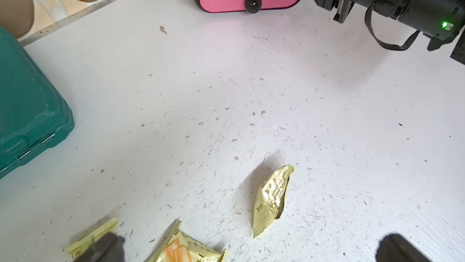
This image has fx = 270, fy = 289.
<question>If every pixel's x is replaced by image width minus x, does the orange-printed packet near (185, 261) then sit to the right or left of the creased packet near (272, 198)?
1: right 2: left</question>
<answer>1</answer>
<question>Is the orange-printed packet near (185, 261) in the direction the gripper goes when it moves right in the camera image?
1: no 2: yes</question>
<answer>1</answer>
